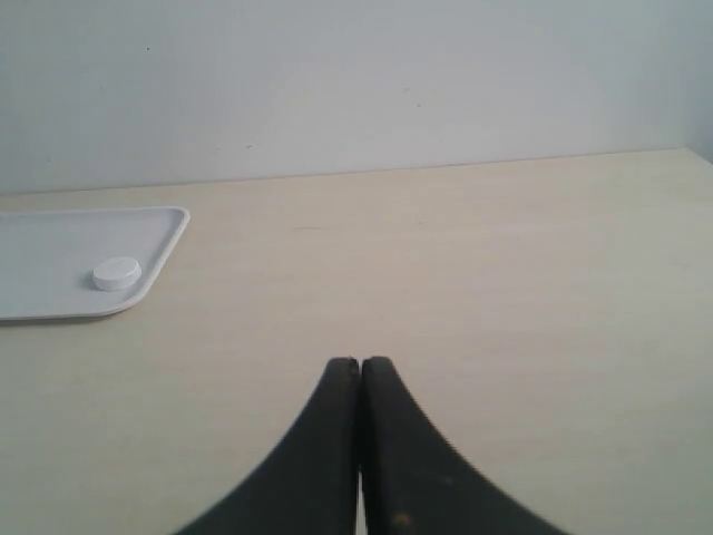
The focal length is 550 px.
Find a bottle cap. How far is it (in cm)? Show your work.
Location: (116, 273)
Edges: (93, 274), (140, 274)
Apparent size = 140 - 93 = 47 px
True size ≈ 4.2 cm
Distance = focal length × true size / apparent size = 550 × 4.2 / 47 = 49.1 cm
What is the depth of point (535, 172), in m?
0.684
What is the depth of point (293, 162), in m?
0.704
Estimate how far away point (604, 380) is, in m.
0.381
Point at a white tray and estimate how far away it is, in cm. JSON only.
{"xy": [68, 240], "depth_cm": 58.8}
